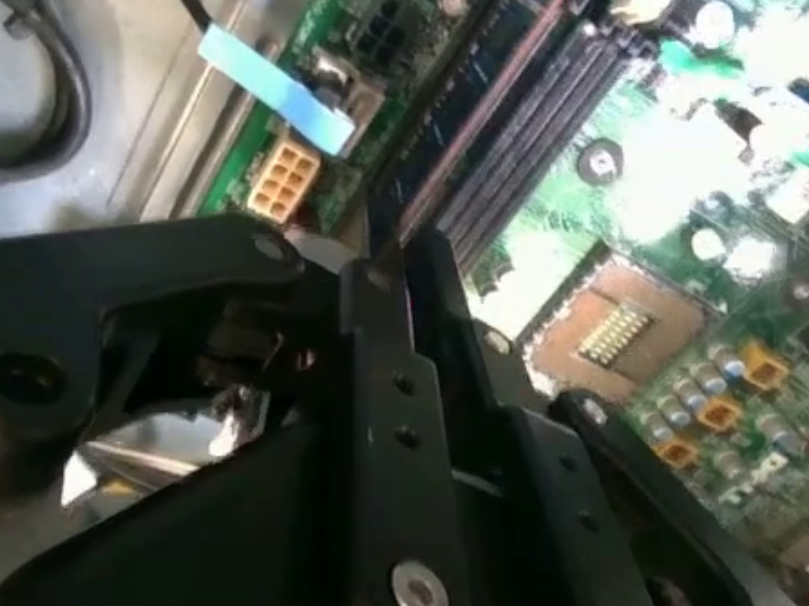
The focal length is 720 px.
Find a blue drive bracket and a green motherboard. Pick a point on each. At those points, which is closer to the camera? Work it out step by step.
Blue drive bracket: pixel (321, 123), depth ≈ 14.7 cm
Green motherboard: pixel (739, 284), depth ≈ 19.8 cm
Comparison: 14.7 < 19.8
Closer to the camera: blue drive bracket
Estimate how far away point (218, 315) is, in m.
0.10
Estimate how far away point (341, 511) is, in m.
0.07
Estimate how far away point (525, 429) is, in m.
0.09
